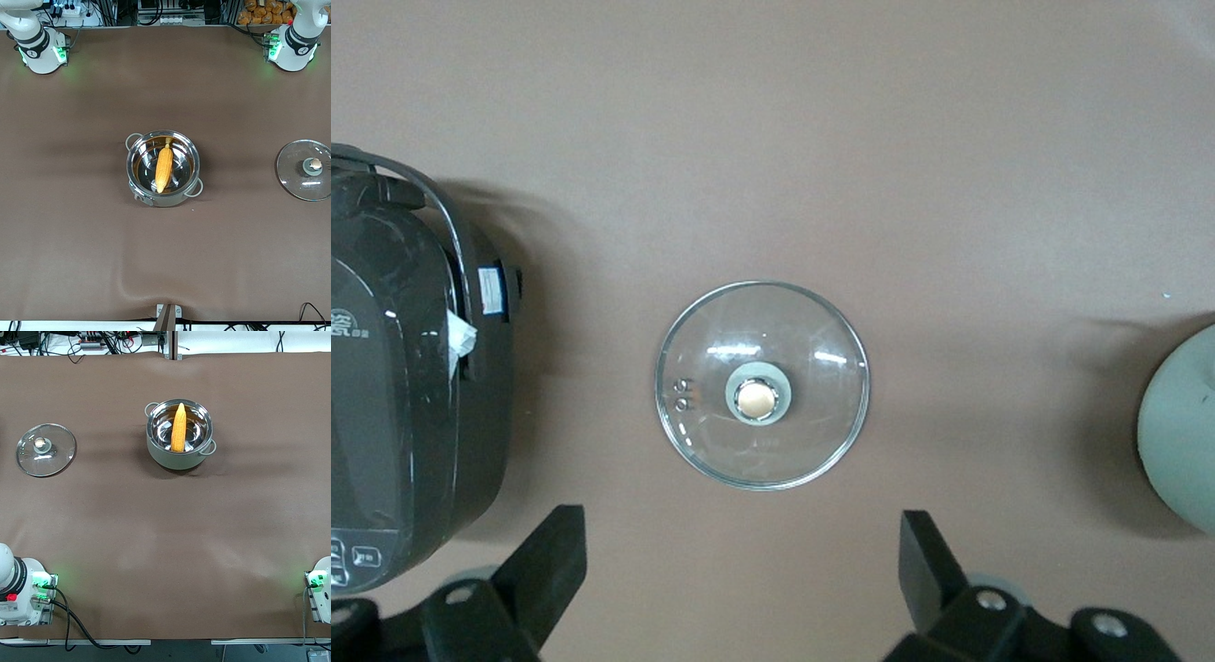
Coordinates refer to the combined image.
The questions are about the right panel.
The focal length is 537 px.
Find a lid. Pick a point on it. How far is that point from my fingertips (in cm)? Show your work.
Where the fingertips would meet: pixel (743, 539), depth: about 16.4 cm
Lid: pixel (809, 400), depth: about 60.4 cm
Ahead = object depth - fingertip depth = 60.4 - 16.4 = 44.0 cm
Right of the fingertips: about 4.7 cm
Down from the fingertips: about 1.0 cm
Straight-line distance = sqrt(ahead^2 + right^2 + down^2) = sqrt(44.0^2 + 4.7^2 + 1.0^2) = 44.3 cm
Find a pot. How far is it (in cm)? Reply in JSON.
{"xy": [1181, 428], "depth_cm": 51.4}
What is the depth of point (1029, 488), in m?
0.608
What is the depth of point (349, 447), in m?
0.435
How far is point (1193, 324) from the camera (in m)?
0.584
